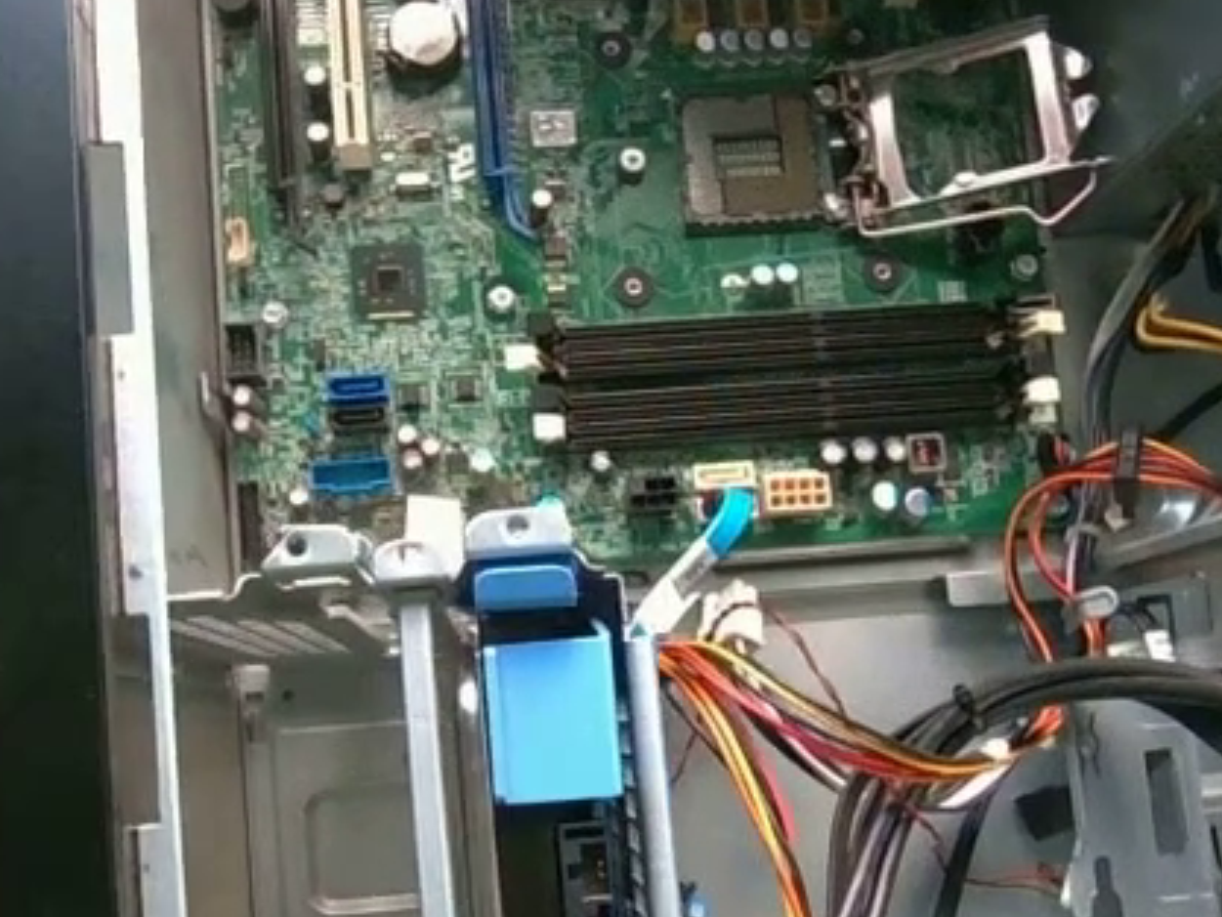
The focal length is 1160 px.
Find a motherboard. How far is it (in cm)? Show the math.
Position in the image: (575, 238)
Edge pixels: (224, 235), (1038, 235)
Size in pixels = 1038 - 224 = 814 px
True size ~ 24.6 cm
Depth = focal length * true size / size in pixels = 1160 * 24.6 / 814 = 35.1 cm
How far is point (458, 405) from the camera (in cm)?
34.2
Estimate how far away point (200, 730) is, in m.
0.293
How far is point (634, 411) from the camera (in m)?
0.339
